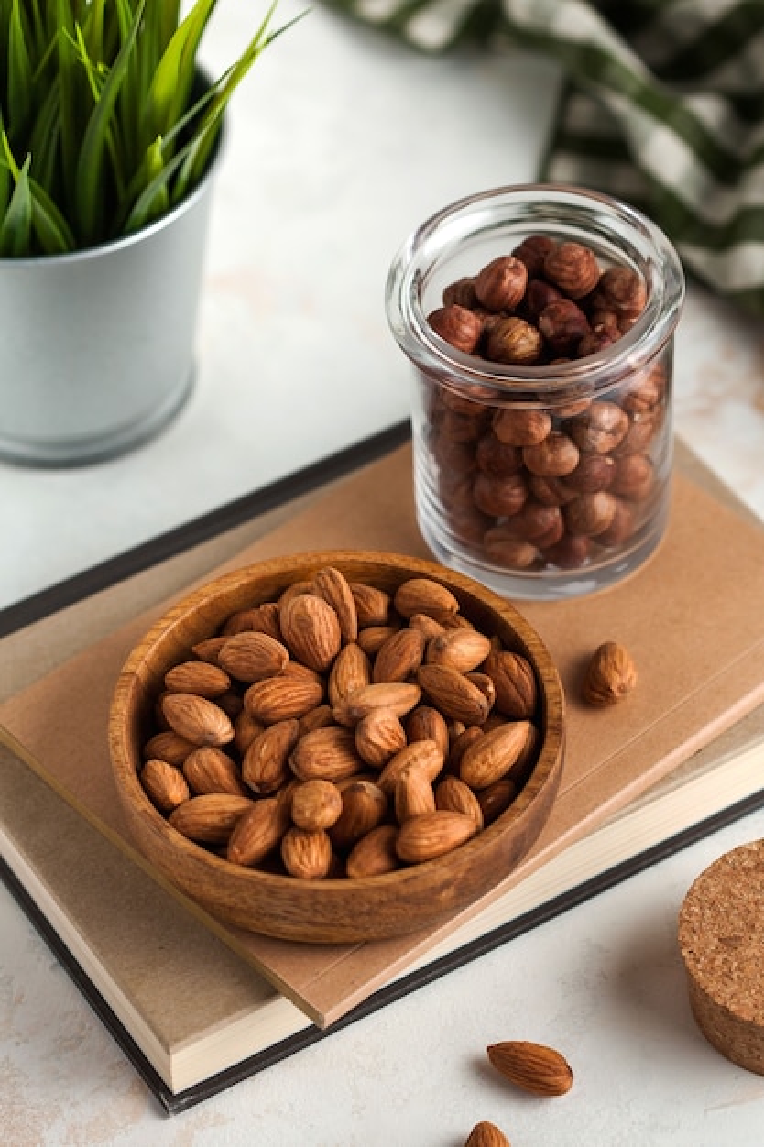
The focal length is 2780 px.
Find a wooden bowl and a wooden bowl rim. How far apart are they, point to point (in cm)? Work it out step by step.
Wooden bowl: pixel (341, 893), depth: about 71.4 cm
Wooden bowl rim: pixel (295, 568), depth: about 79.6 cm
Gap in the image plane: about 8.5 cm
Depth gap = 79.6 - 71.4 = 8.2 cm
Distance = sqrt(gap in the image plane^2 + depth gap^2) = sqrt(8.5^2 + 8.2^2) = 11.8 cm
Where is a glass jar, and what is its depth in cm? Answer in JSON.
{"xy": [545, 411], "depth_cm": 78.4}
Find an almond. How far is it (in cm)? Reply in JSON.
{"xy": [378, 700], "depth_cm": 74.8}
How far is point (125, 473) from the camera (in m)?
0.925
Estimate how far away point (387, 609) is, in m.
0.793
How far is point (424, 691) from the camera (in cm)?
75.9
